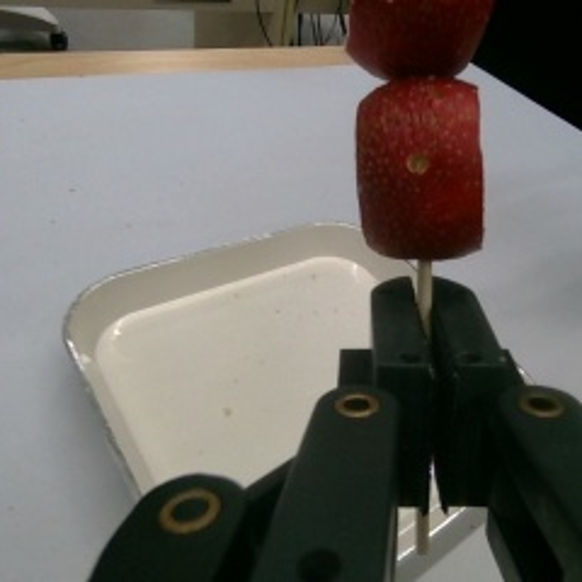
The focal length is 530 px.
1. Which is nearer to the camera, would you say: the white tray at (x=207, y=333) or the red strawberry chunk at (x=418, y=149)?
That would be the red strawberry chunk.
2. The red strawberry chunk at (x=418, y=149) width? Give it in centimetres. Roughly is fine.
About 2 centimetres across.
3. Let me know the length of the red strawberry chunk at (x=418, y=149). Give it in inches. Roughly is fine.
Approximately 1 inch.
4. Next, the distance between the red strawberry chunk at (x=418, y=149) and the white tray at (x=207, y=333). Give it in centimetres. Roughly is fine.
17 centimetres
